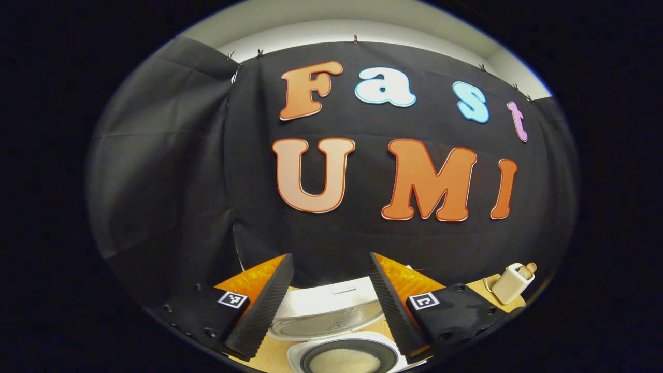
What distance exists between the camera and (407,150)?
50.6cm

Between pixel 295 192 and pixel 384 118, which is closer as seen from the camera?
pixel 384 118

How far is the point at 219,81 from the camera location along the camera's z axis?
511 millimetres

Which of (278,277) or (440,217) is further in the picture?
(440,217)

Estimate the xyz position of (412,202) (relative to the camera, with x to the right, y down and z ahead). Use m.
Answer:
(0.281, 0.055, 0.524)

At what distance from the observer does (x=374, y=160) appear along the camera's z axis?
53.8cm

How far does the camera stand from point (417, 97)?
47.8cm

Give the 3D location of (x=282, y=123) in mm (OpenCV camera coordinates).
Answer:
(-192, -290, 588)

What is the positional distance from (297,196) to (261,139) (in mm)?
317

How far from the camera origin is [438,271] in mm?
522

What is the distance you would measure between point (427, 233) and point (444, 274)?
29.1cm

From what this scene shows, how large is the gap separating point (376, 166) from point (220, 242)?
0.76 metres

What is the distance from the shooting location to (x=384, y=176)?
0.54 meters

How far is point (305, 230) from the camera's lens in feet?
2.07

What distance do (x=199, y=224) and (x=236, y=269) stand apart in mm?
361

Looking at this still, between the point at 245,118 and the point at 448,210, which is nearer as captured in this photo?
the point at 448,210

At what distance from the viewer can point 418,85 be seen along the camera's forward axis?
1.542ft
